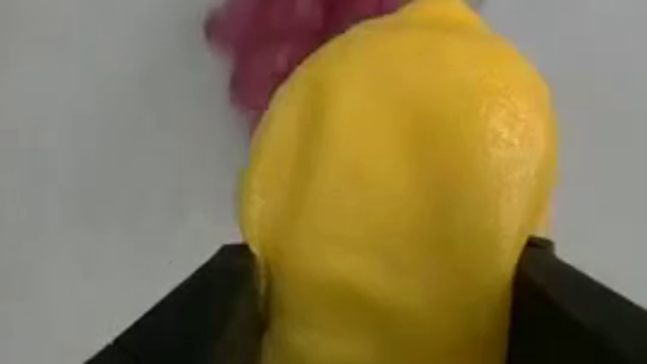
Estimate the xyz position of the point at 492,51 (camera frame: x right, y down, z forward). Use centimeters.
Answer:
(2.3, -1.8, 10.5)

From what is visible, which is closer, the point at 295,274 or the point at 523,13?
the point at 295,274

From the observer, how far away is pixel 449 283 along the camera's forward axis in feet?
0.314

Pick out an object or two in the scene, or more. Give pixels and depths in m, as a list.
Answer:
- yellow lemon (398, 255): 0.096 m

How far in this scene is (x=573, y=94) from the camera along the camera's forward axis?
247 millimetres

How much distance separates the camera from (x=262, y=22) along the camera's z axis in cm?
21.9

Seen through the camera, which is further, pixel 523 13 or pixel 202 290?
pixel 523 13

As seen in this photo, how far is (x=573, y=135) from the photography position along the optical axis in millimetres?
243

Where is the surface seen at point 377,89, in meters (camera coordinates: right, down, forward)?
(0.007, -0.012, 0.101)

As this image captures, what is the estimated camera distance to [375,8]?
227mm

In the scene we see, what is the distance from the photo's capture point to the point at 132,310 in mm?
244

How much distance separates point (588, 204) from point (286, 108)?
0.507 ft

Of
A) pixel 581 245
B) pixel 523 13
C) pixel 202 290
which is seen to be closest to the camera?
pixel 202 290

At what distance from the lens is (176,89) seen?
269 mm

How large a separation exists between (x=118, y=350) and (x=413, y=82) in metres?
0.049

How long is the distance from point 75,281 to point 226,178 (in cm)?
5.8

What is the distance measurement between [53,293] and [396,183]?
183mm

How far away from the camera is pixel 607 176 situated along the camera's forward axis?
23.6 cm
